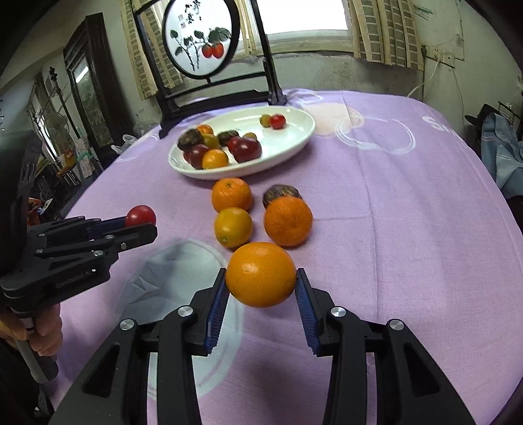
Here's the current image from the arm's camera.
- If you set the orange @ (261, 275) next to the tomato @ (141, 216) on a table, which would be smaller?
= tomato
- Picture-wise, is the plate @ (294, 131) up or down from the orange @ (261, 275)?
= up
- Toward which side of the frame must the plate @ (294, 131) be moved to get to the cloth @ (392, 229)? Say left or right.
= right
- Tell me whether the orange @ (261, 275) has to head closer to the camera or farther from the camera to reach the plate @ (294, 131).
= farther
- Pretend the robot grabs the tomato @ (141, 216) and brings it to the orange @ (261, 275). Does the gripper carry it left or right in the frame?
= right
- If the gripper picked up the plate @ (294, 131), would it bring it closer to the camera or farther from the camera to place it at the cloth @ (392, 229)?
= closer
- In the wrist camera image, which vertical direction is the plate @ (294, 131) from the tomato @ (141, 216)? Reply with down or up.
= up
